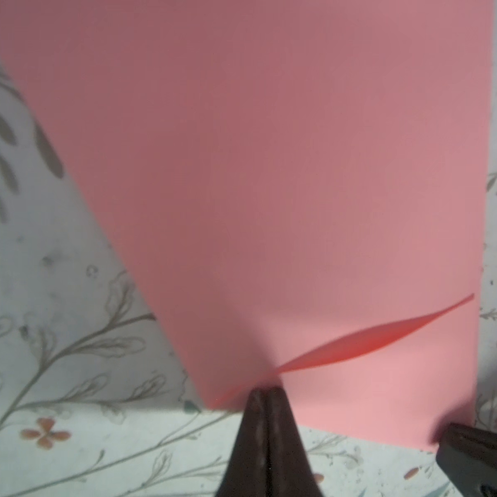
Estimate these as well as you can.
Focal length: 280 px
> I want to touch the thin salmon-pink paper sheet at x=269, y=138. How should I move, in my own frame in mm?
right 1 / up 79 / forward 10
